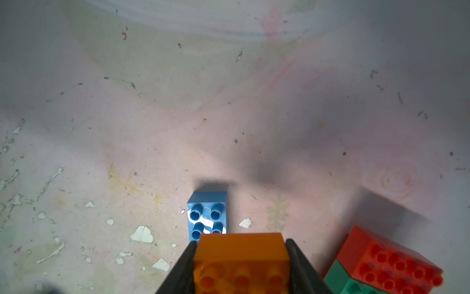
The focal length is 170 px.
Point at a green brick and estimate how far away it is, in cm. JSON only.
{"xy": [341, 284], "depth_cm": 12.7}
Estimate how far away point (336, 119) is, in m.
0.139
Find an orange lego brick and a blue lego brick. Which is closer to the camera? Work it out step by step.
Orange lego brick: at (242, 263), depth ≈ 7.1 cm
Blue lego brick: at (206, 205), depth ≈ 13.2 cm
Comparison: 7.1 < 13.2
Closer to the camera: orange lego brick
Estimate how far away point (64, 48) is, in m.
0.131
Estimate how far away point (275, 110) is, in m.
0.138
